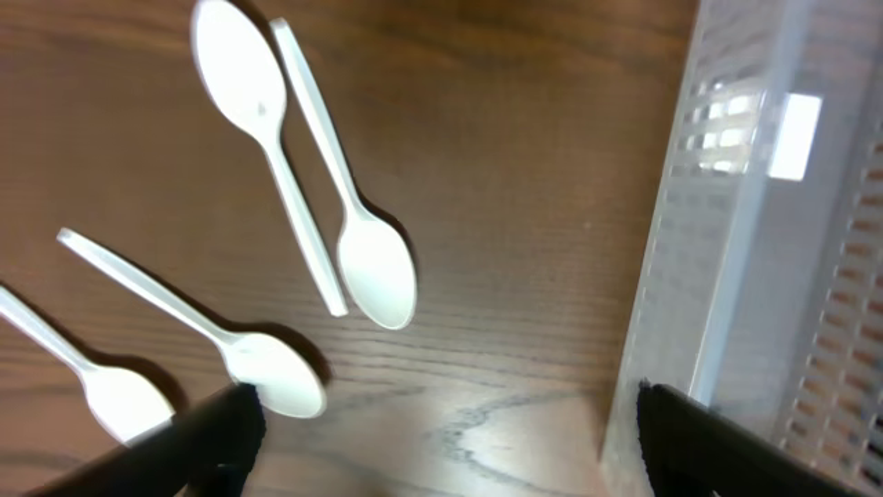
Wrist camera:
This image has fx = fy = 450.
How far does the white perforated plastic basket @ column 755, row 326 lie from the point of view of this shot (millimetres)? Answer in a sentence.
The white perforated plastic basket @ column 755, row 326 appears at a camera distance of 264 millimeters.
side-to-side offset of the slim white plastic spoon @ column 375, row 261 from fingertips
Give it in millimetres. Answer in a sentence.
The left/right displacement of the slim white plastic spoon @ column 375, row 261 relative to the tool tip is 36 millimeters left.
Looking at the gripper, is the white perforated plastic basket @ column 755, row 326 off to its left or its right? Answer in a sentence.
To line up with the white perforated plastic basket @ column 755, row 326, the gripper must shift right.
